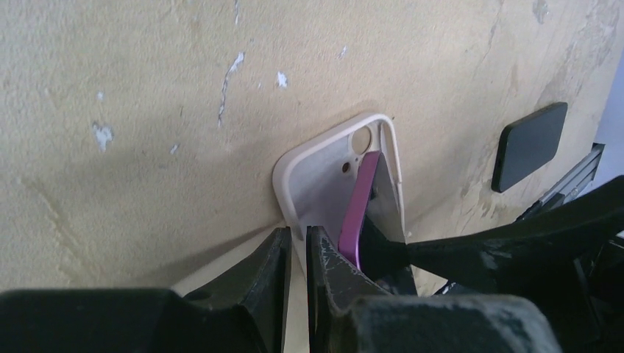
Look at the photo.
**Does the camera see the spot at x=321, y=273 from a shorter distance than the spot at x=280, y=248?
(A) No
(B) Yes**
(B) Yes

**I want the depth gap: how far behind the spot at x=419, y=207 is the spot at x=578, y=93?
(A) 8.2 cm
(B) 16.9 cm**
(B) 16.9 cm

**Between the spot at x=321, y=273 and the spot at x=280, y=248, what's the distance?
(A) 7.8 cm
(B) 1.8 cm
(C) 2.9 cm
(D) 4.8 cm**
(C) 2.9 cm

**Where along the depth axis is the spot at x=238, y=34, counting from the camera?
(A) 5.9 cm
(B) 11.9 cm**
(B) 11.9 cm

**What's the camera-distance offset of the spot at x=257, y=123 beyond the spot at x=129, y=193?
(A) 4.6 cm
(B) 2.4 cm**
(B) 2.4 cm

